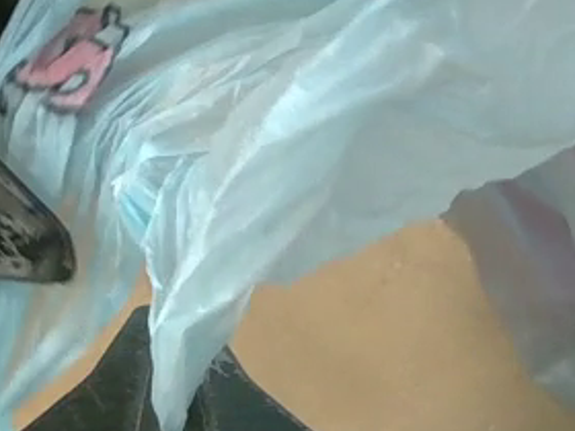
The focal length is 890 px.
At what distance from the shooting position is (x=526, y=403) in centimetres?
32.8

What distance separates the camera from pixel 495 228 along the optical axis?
351mm

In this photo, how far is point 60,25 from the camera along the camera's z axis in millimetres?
209

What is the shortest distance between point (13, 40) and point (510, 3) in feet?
0.441

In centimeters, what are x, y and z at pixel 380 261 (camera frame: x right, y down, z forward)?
(3.7, 1.8, 37.8)

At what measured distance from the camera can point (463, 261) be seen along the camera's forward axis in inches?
14.05

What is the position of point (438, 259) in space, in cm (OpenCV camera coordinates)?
(5.8, 1.6, 36.3)

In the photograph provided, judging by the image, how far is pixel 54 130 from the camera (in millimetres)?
193

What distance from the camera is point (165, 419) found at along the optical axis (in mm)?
94

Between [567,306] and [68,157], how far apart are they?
20.8 centimetres

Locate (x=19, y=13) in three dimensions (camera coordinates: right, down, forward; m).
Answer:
(-0.069, -0.052, 0.218)

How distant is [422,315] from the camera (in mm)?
361

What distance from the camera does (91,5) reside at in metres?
0.210

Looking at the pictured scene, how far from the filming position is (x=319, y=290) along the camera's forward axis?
1.283 feet
